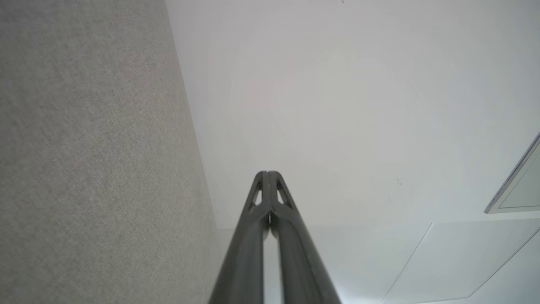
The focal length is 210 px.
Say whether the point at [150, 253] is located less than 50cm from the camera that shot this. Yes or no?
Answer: yes
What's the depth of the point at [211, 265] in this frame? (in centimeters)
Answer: Approximately 49.0cm.
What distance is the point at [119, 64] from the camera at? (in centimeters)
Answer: I'd say 20.3cm.
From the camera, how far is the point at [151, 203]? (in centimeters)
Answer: It's about 24.8cm away.
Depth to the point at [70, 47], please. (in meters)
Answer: Close to 0.151m.
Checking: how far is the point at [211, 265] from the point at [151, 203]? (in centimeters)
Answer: Roughly 32.3cm.
